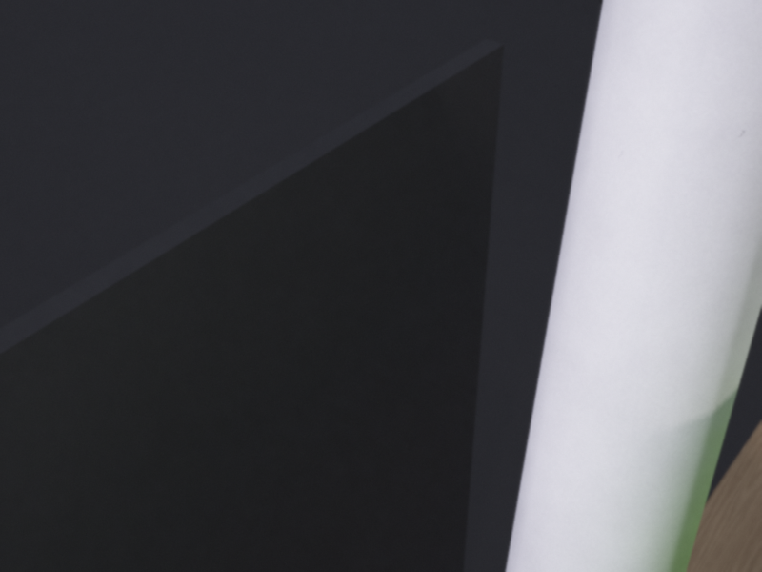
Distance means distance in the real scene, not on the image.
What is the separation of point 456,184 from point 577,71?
1.97 metres

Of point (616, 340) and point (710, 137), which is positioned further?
point (616, 340)

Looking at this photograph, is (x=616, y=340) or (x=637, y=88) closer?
(x=637, y=88)

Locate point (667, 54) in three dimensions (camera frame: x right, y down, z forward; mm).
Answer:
(57, -46, 207)

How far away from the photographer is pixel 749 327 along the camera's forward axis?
0.24 metres

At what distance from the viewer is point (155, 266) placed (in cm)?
70.0

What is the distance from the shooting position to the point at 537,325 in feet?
6.46

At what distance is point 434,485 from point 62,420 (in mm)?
636

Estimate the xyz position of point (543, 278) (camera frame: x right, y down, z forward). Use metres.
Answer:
(0.324, -0.014, 2.087)

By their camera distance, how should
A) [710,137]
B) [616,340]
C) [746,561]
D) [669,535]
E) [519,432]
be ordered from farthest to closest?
[519,432] > [746,561] > [669,535] > [616,340] > [710,137]

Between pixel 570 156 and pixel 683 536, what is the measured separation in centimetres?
227.1

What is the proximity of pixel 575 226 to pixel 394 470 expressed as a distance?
915 millimetres

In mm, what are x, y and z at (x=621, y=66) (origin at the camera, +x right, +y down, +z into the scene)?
(50, -46, 217)

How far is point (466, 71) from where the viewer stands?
3.075ft

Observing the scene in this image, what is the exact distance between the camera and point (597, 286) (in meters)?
0.24

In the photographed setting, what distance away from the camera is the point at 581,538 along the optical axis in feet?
0.87

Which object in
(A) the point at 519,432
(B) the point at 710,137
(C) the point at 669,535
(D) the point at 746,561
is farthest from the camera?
(A) the point at 519,432

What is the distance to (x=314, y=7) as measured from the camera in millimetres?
3213

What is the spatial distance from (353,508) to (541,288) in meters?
1.06

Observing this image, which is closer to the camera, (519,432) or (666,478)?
(666,478)

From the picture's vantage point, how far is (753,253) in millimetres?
226

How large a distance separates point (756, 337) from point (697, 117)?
6.064 feet

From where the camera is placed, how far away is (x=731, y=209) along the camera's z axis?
218 millimetres
